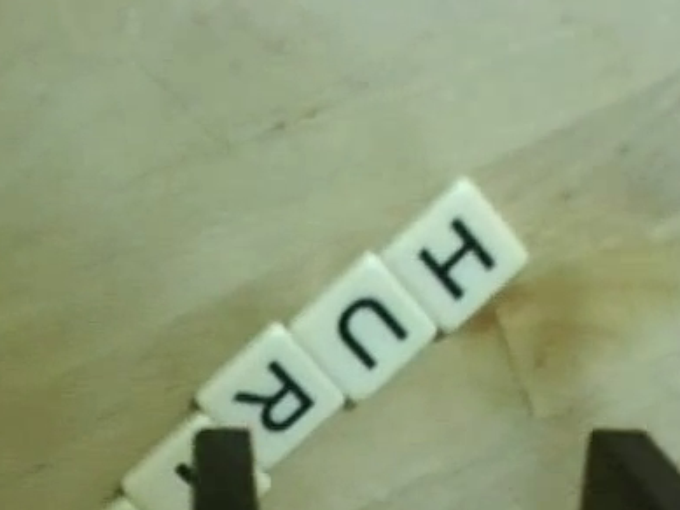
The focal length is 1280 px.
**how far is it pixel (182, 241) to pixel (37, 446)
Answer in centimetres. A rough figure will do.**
4 cm

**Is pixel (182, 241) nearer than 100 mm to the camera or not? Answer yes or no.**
no

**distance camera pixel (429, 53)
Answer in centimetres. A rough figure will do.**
21 cm

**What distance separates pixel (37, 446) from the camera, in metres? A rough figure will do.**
0.20 m

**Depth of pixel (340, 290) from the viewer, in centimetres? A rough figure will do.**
21 cm

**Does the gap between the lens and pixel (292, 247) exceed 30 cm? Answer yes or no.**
no

